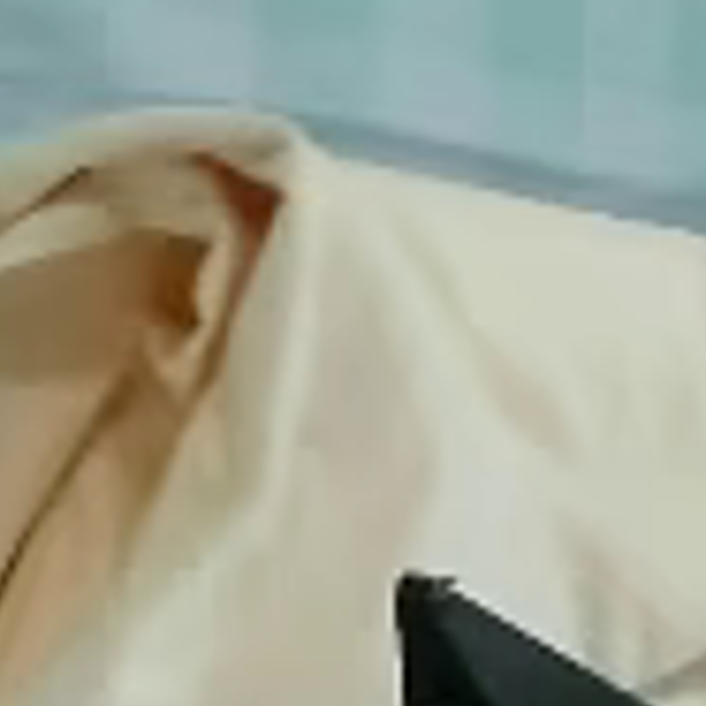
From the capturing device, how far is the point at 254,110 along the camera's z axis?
388mm

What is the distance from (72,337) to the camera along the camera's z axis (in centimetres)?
34.2

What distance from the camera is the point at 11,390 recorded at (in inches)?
13.22

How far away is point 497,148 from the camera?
44.5 cm

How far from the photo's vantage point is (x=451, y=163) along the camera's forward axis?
0.43m

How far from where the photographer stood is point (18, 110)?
341mm

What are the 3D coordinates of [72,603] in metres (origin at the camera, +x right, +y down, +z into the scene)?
(-0.054, 0.049, 0.350)

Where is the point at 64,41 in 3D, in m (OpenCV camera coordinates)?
(-0.055, -0.060, 0.348)

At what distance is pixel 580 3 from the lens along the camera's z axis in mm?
468

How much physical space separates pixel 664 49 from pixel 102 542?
22.5 cm

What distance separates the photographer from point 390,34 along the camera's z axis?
16.39 inches

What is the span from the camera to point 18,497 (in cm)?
33.9

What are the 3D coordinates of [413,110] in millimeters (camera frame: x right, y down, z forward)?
(14, -56, 423)
